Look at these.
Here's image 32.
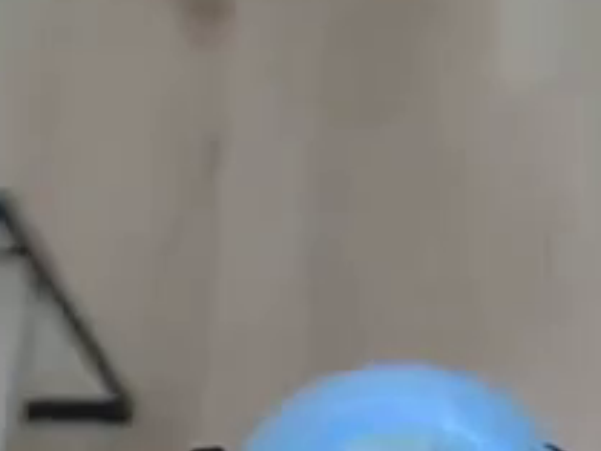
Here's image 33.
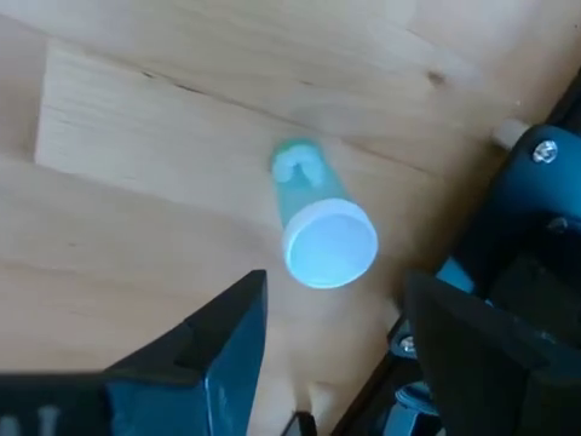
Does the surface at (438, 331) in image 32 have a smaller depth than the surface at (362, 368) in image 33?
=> No.
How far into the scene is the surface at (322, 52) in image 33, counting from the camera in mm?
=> Roughly 139mm.
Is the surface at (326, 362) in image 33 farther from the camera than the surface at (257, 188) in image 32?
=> No.
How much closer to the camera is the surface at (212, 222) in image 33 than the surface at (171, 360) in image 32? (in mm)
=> 261mm.
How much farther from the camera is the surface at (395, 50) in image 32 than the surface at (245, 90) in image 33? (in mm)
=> 361mm.
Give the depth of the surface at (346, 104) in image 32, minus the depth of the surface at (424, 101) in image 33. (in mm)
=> 339mm.
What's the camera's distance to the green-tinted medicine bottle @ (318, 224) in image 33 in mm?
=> Roughly 104mm.
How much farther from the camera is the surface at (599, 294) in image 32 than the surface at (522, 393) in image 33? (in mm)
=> 376mm.
